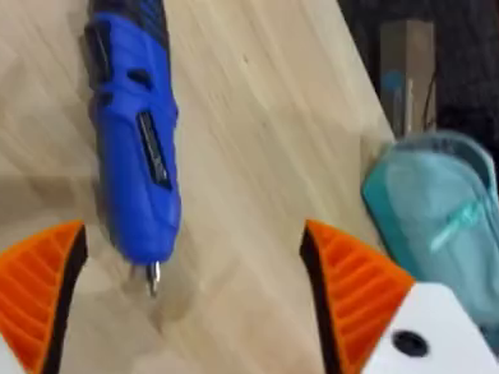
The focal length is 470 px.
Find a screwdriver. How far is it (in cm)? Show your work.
Pixel: (134, 112)
Edges: (99, 150), (173, 144)
Size in the image = √((173 − 99)² + (150 − 144)²) = 74 px
Physical size ≈ 2.9 cm
Distance from the camera = focal length × physical size ÷ size in the image = 470 × 2.9 ÷ 74 = 18.4 cm
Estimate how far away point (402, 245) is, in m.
0.310
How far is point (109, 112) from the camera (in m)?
0.176
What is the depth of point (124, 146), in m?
0.180
